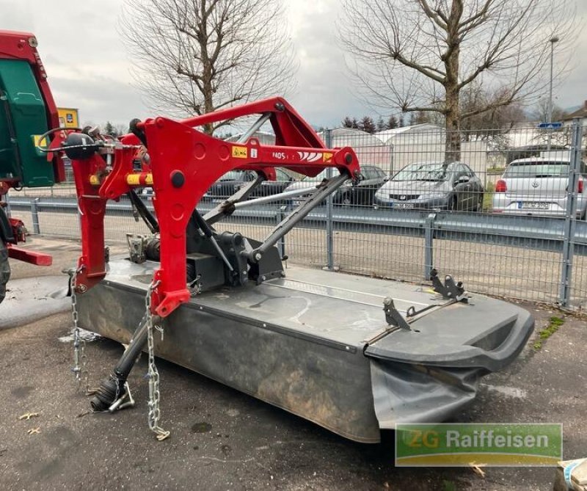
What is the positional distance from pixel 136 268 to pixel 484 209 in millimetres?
3735

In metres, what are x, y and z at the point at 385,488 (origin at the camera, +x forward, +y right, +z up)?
(2.46, 0.46, -1.22)

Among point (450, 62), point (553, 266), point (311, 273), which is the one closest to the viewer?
point (311, 273)

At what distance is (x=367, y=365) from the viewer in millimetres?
2479

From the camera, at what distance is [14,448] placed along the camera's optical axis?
9.37 ft

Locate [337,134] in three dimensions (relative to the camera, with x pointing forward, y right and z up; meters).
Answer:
(6.53, 0.59, 1.49)

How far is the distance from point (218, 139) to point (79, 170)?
1.10 meters

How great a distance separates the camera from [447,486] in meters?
2.47

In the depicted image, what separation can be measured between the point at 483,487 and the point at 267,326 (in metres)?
1.40

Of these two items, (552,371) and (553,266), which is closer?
(552,371)

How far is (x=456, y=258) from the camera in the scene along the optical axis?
6617 millimetres

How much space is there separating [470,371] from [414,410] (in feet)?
1.22

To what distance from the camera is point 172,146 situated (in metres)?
2.71

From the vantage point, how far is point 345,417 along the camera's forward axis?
8.45ft

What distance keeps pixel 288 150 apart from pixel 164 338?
5.43 feet

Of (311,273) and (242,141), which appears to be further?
(311,273)

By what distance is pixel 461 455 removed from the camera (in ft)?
8.89

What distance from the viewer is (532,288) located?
5.67 metres

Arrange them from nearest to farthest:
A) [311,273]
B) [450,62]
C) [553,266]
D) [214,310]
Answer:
[214,310], [311,273], [553,266], [450,62]

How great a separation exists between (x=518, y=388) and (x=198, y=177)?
2.65 meters

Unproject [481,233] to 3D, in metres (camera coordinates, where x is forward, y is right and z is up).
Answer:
(5.48, 2.12, 0.14)

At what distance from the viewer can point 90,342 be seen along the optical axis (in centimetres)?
452

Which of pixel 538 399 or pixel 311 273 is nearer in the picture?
pixel 538 399
